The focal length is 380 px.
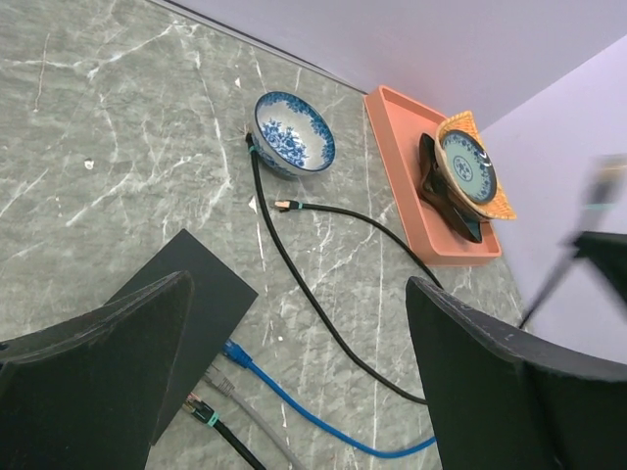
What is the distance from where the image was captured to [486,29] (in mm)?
661

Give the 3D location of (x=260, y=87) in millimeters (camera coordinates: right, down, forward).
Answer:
(-77, -221, 562)

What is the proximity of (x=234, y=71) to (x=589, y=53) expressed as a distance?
2.274 ft

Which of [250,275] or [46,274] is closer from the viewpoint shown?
[46,274]

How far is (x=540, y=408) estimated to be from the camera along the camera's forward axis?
61mm

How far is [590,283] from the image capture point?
0.726 m

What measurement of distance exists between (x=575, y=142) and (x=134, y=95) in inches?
31.69

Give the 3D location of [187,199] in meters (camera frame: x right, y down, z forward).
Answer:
(-0.134, -0.041, 0.413)

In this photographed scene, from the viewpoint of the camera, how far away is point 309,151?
20.85 inches

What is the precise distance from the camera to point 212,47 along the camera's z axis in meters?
0.536

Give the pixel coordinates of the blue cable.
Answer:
[293, 401]

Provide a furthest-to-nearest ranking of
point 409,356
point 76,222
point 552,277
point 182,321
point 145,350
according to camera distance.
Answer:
point 552,277 > point 409,356 > point 76,222 > point 182,321 > point 145,350

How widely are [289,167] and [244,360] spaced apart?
22.6cm

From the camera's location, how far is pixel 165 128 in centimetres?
43.3

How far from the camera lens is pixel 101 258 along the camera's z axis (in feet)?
1.105

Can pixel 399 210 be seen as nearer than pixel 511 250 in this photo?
Yes

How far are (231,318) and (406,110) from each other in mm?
590

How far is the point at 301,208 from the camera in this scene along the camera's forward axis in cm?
50.1

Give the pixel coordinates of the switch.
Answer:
[195, 294]
